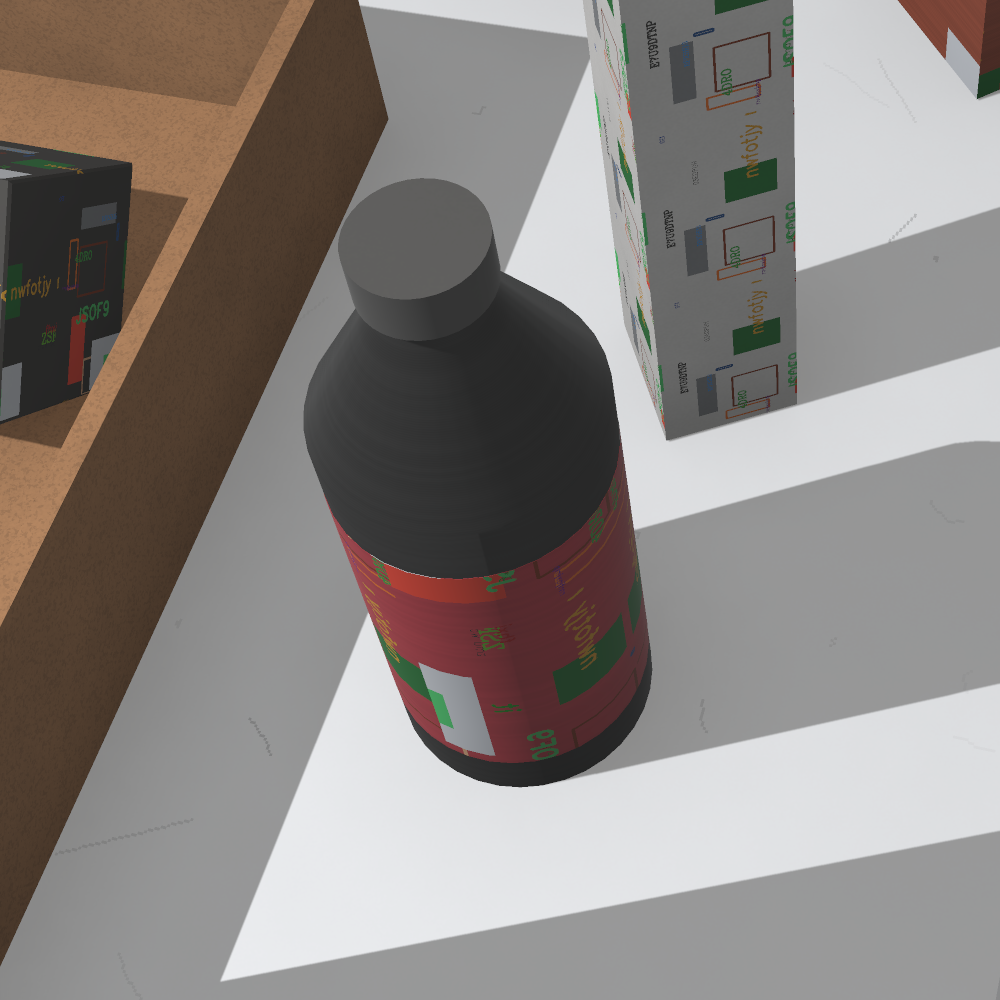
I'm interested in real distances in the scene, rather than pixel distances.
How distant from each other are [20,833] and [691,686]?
176mm

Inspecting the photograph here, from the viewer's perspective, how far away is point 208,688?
1.791 ft

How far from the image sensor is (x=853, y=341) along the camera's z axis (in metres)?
0.580

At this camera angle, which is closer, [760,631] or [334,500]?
[334,500]

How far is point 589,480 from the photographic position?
1.385ft

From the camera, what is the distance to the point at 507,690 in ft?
1.548

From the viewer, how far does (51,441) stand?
594 mm

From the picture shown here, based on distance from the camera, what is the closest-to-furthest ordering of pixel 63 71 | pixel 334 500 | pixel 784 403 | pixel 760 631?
pixel 334 500 < pixel 760 631 < pixel 784 403 < pixel 63 71

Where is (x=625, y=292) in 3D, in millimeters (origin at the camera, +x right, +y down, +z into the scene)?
(35, -59, 567)

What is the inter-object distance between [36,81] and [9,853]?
0.290m

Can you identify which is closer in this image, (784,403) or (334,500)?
(334,500)

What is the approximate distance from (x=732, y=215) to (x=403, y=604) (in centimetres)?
13.2

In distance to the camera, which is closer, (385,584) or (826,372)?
(385,584)

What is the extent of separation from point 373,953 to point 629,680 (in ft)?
0.306

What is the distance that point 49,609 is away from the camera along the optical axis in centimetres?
49.7

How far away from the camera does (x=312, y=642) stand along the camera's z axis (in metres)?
0.549

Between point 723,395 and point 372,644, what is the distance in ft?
0.391

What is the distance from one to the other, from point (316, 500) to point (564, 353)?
17.5 centimetres

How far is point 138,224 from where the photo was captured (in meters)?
0.636

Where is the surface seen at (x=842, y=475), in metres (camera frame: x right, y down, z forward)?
(0.095, -0.007, 0.556)

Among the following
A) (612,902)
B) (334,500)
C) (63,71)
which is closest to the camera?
(334,500)

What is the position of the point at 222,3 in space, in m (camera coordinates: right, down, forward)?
(-0.085, -0.153, 0.617)

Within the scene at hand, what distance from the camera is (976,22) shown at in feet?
1.966
